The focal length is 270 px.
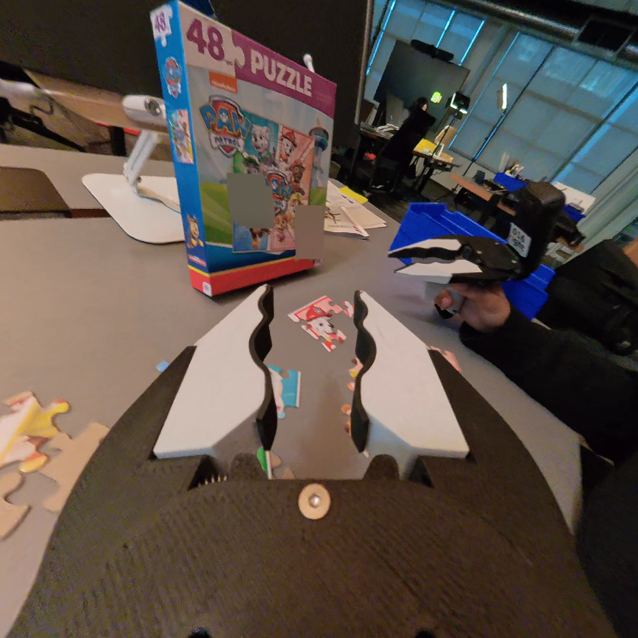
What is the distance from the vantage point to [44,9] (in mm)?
174

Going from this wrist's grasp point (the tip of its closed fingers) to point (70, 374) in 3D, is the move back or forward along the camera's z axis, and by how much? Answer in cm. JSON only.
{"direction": "forward", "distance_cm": 3.7}

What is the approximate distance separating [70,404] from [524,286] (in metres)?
0.57

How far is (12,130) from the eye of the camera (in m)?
1.54

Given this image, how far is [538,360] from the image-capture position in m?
0.37

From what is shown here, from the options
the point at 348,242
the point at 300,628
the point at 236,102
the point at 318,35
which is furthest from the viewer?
the point at 348,242

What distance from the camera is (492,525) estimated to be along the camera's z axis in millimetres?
50

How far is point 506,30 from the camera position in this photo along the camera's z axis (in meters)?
4.81

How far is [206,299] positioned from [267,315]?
8.01 inches

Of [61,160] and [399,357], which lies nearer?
[399,357]

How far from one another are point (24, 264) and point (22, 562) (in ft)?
0.76

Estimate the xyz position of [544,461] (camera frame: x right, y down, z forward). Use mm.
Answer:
(258, 162, 306)

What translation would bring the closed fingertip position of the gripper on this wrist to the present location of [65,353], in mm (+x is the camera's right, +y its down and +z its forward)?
(-188, 40, 46)

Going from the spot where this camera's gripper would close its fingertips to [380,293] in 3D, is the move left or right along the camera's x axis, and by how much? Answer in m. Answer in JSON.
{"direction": "right", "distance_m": 0.101}

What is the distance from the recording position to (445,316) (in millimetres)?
424

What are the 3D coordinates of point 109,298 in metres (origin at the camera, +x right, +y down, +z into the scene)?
(-0.191, -0.019, 0.244)

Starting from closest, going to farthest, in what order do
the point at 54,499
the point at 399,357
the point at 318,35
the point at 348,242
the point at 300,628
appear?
the point at 300,628, the point at 399,357, the point at 54,499, the point at 318,35, the point at 348,242

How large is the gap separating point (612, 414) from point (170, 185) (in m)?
0.70

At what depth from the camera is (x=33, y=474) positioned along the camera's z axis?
0.489 feet

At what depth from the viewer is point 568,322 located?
1.70 metres

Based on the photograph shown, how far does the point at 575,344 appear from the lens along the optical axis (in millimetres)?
372

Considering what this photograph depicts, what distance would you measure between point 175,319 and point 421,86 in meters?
6.66

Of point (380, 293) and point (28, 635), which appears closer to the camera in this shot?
point (28, 635)

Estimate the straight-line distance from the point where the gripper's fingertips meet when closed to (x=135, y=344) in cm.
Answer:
17.2

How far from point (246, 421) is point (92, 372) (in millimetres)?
196

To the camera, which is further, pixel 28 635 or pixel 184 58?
pixel 184 58

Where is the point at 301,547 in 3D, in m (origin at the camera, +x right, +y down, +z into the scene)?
(-0.003, 0.038, 0.044)
